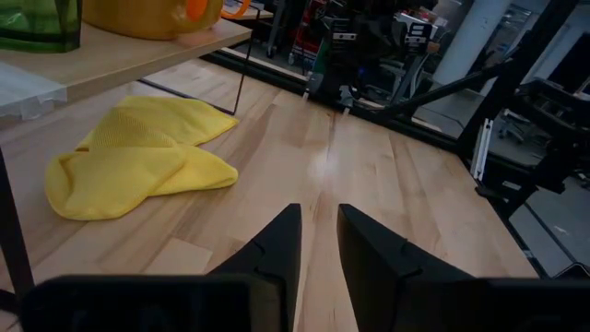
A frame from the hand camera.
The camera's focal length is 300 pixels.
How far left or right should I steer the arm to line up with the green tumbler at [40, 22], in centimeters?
16.9cm left
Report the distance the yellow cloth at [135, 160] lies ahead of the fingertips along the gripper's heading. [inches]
7.3in
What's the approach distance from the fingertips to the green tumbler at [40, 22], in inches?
4.2in
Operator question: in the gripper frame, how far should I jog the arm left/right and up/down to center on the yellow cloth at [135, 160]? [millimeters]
172mm left / 38mm down
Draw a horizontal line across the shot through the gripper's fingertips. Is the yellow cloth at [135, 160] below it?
no
